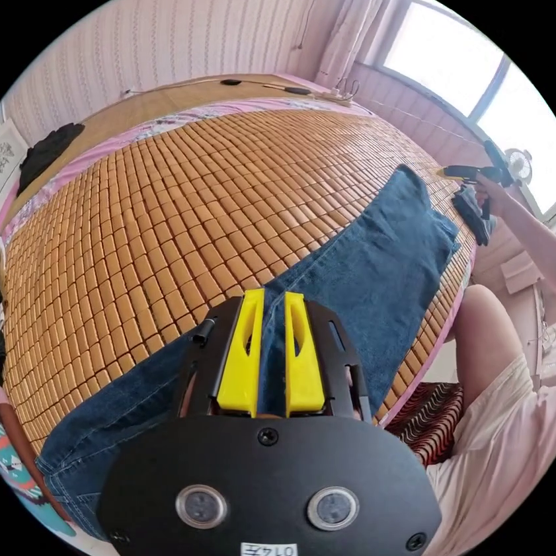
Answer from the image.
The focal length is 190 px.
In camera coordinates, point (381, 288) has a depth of 29.4 cm.
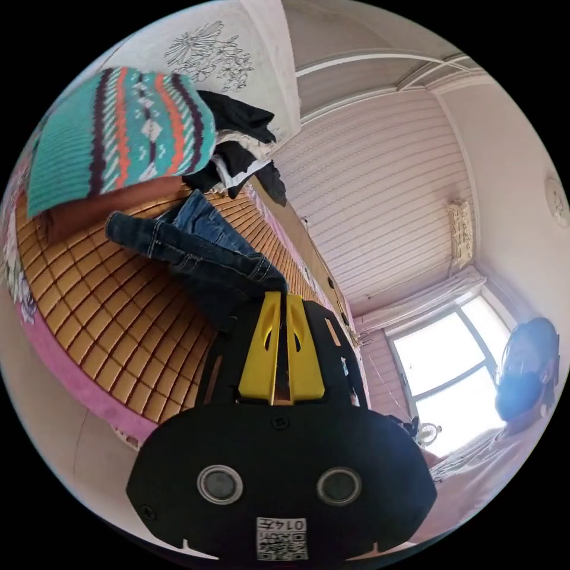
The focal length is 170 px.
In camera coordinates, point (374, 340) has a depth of 244.3 cm.
